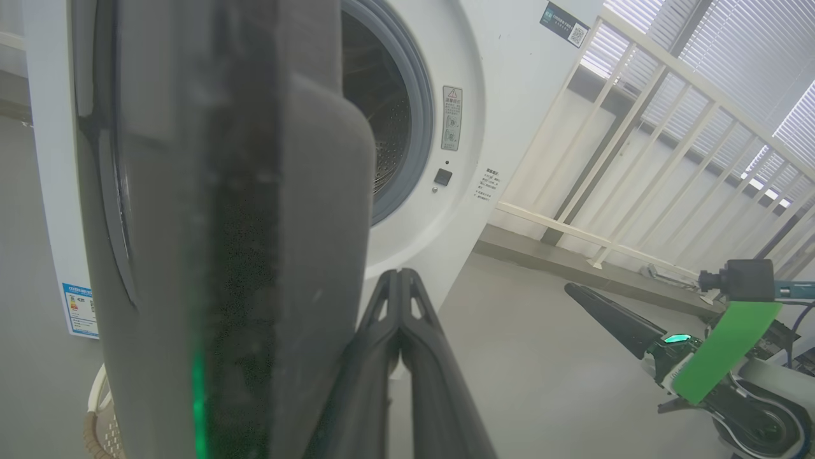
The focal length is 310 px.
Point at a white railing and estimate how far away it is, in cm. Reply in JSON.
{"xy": [708, 228], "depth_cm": 145.8}
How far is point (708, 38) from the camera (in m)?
1.099
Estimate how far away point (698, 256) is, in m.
1.536
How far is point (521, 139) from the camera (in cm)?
42.4
